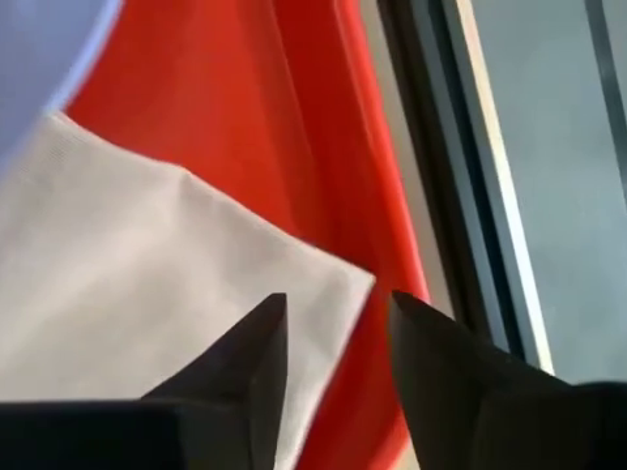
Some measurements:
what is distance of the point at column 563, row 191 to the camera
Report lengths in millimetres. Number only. 1378
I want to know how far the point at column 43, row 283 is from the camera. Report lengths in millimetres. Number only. 116
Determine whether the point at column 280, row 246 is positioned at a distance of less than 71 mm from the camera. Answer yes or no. No
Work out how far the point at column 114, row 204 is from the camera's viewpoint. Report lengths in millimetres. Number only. 123
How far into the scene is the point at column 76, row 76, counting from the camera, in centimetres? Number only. 10.4
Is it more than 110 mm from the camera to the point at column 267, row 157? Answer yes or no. Yes
